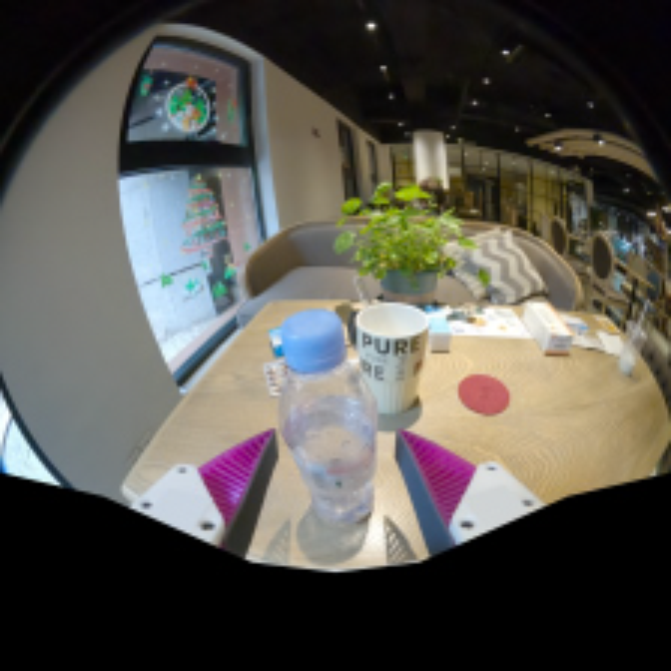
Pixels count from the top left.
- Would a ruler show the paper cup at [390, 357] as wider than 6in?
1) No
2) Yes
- 1
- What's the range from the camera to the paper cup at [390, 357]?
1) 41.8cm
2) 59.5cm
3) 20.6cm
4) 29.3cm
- 4
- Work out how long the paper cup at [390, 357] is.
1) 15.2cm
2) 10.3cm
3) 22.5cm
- 1
